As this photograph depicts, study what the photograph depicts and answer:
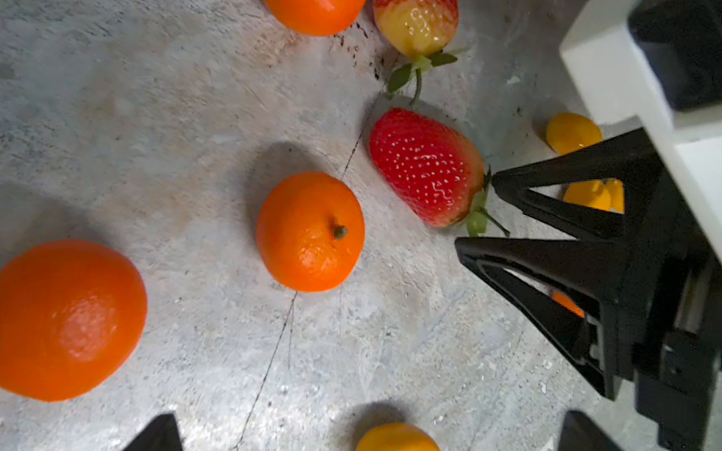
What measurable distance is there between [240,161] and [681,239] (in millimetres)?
160

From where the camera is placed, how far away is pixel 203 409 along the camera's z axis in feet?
0.639

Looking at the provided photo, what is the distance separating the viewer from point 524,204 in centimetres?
24.9

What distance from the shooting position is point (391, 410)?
0.243 m

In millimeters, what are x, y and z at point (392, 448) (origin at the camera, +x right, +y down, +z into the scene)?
(14, 86, 224)

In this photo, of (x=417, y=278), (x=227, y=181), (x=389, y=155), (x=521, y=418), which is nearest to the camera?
(x=227, y=181)

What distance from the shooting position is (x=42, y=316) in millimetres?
137

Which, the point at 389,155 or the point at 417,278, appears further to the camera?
the point at 417,278

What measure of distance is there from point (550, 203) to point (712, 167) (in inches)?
4.39

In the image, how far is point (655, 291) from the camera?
0.167 metres

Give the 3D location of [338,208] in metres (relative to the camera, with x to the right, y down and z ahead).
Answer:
(-0.008, -0.007, 0.185)

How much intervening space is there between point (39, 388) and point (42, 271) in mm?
29

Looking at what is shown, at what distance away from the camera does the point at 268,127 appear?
7.68 inches

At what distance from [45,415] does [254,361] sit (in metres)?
0.068

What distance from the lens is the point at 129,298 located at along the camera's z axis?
0.151m

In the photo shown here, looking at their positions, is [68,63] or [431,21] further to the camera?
[431,21]

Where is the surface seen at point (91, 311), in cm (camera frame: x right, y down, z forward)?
(-7.4, 2.1, 14.3)

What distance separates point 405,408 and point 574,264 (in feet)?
0.347

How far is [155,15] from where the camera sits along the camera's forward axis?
16.8 centimetres

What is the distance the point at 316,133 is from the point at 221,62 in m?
0.047

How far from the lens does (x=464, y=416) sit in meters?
0.269

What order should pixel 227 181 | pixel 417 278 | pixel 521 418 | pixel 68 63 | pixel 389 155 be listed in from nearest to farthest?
pixel 68 63
pixel 227 181
pixel 389 155
pixel 417 278
pixel 521 418
